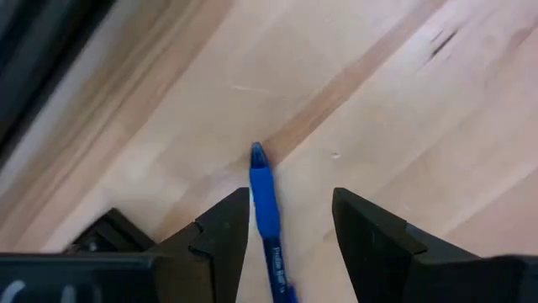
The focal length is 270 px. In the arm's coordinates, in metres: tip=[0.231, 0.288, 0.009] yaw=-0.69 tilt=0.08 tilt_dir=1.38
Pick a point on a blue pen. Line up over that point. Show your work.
Blue pen: at (268, 214)
Spot straight below the gripper: (294, 183)
Gap right in the picture ≈ -0.012 m
Gap up in the picture ≈ -0.012 m
Picture right, in the arm's axes = (cos(yaw), sin(yaw)) = (cos(-0.69), sin(-0.69)) = (0.771, -0.637)
Picture up, in the arm's axes = (-sin(yaw), cos(yaw)) = (0.637, 0.771)
Move = gap right × picture right + gap up × picture up = -0.012 × (0.771, -0.637) + (-0.012) × (0.637, 0.771) = (-0.017, -0.002) m
New position = tip + move = (0.231, 0.288) + (-0.017, -0.002) = (0.214, 0.286) m
Length of the move = √((-0.017)² + (-0.002)²) = 0.017 m
Lined up already (within 0.02 m)? 0.017 < 0.02, so yes
